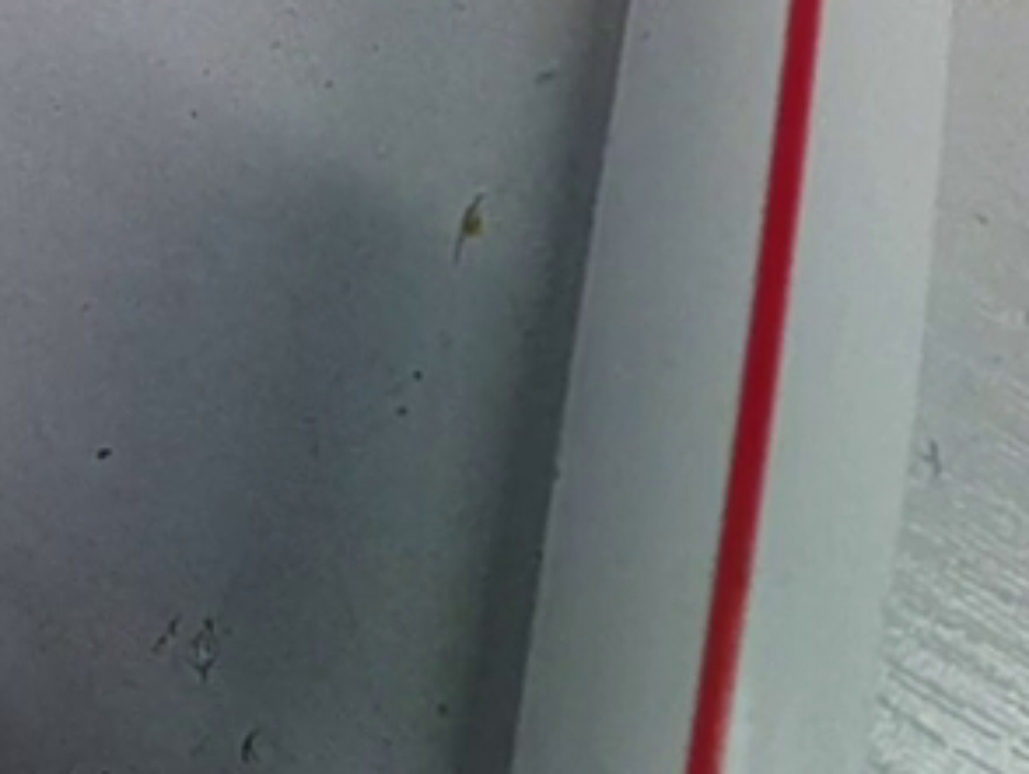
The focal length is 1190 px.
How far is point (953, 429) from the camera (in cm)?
9.7
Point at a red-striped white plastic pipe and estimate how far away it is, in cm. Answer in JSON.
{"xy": [740, 401], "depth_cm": 8.8}
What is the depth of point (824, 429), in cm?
8.9
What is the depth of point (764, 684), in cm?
8.7
